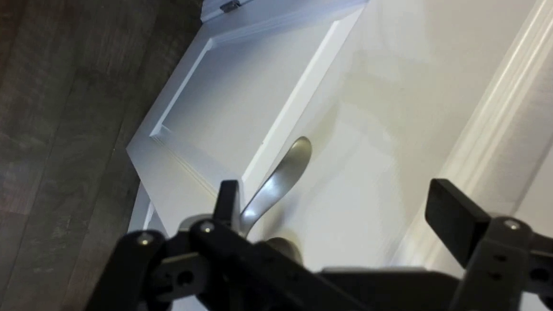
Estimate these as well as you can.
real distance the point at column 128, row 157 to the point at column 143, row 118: 5.2 in.
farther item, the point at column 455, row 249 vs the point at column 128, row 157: The point at column 128, row 157.
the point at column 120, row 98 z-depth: 41.3 in.
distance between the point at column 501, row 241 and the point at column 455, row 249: 1.2 in.
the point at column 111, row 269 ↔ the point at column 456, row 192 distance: 5.1 in.
